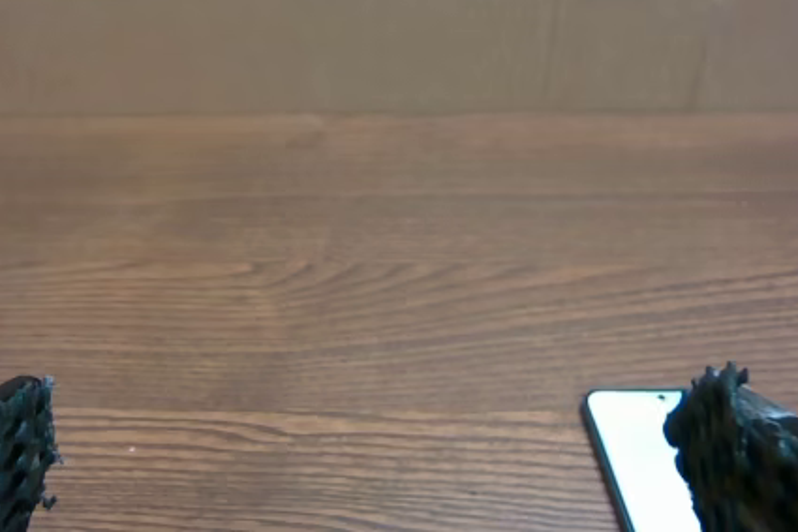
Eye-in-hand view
In the end effector frame, the vertical misalignment between the approach axis and the phone at (628, 412) is 0.15 m down.
Only counting the approach direction, the phone at (628, 412) is forward of the fingertip plane by 0.14 m.
With respect to the fingers, the phone at (628, 412) is located on the right.
